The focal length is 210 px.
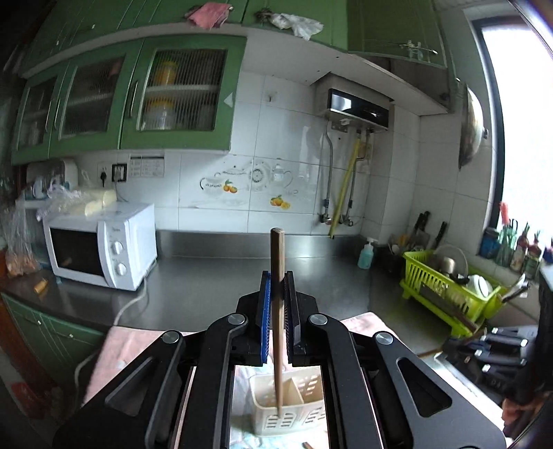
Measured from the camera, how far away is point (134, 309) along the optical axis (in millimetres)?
492

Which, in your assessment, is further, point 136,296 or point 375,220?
point 375,220

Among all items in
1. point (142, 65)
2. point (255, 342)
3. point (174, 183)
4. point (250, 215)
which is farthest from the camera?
point (250, 215)

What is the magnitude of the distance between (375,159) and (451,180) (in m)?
0.440

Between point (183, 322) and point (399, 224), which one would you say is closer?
point (183, 322)

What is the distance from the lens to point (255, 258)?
101.7 centimetres

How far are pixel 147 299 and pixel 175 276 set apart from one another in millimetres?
187

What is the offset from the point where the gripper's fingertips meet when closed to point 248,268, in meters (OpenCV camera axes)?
(-0.130, 0.161, 0.779)

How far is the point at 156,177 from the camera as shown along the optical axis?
2.691 ft

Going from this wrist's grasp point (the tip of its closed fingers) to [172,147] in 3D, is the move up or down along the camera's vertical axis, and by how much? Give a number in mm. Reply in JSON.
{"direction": "up", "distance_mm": 256}

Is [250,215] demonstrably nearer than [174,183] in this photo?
No

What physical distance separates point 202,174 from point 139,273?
1.625 feet

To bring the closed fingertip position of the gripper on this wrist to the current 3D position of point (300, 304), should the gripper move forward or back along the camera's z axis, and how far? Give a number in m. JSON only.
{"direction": "back", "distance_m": 0.040}

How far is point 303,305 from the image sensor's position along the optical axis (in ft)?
0.293

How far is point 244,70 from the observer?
777 millimetres

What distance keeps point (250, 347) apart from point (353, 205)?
3.687 ft

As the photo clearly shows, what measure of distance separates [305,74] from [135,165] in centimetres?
85.3

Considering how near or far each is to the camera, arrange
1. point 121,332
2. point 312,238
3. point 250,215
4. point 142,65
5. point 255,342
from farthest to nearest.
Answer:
point 312,238
point 250,215
point 142,65
point 121,332
point 255,342

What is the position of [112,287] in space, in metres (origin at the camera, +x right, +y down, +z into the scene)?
(-0.564, 0.219, 0.538)

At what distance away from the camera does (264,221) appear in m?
1.018

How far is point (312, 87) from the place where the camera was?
0.890m

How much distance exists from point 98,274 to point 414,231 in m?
1.471

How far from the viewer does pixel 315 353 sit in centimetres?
6.7

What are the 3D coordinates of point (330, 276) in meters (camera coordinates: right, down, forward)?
(0.232, 0.236, 0.916)

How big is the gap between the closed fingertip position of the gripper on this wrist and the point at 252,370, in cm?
38.4

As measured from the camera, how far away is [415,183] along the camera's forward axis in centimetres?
101.7

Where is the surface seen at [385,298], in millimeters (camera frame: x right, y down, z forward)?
(428, 300, 741)
